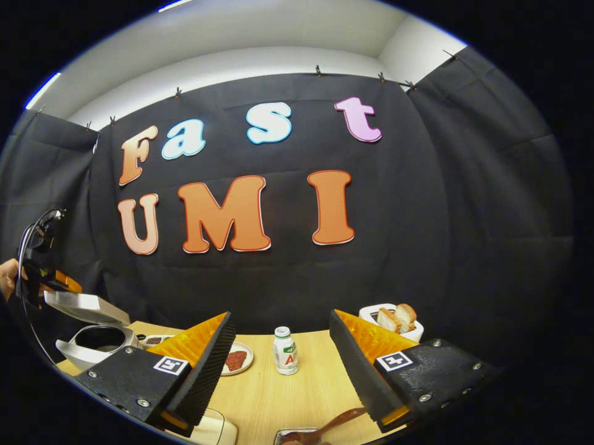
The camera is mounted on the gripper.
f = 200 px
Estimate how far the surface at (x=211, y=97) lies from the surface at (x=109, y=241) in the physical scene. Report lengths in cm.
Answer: 92.2 cm
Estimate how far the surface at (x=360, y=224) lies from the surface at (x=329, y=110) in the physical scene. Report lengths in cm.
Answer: 56.7 cm
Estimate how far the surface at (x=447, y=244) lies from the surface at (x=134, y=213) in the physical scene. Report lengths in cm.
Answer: 144.1 cm
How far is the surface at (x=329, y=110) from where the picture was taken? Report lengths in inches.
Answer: 28.7 in
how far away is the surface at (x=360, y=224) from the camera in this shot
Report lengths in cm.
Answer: 71.8 cm
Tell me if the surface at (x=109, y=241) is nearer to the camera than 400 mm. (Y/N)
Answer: N
